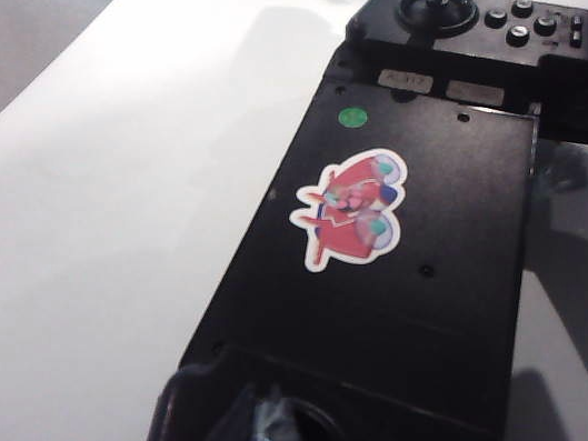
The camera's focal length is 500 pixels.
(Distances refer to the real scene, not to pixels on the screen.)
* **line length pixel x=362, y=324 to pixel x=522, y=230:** 5.8 cm
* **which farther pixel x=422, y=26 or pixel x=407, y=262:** pixel x=422, y=26
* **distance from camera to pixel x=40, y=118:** 21.7 cm
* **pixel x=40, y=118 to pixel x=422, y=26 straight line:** 16.2 cm
